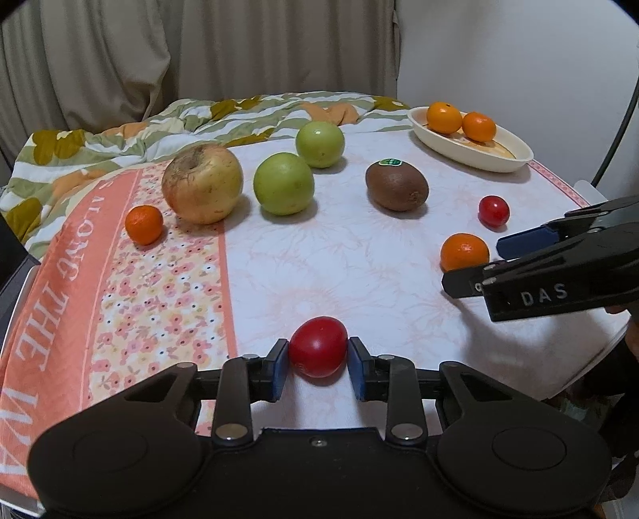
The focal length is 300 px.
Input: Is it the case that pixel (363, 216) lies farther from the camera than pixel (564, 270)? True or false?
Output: True
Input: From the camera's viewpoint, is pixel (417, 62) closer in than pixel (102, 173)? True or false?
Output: False
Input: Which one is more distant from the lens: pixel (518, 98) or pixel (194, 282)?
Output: pixel (518, 98)
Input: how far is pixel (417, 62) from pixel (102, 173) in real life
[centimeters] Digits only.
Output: 133.9
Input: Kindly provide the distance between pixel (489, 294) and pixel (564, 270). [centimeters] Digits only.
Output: 4.1
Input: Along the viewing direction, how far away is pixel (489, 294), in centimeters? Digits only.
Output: 12.1
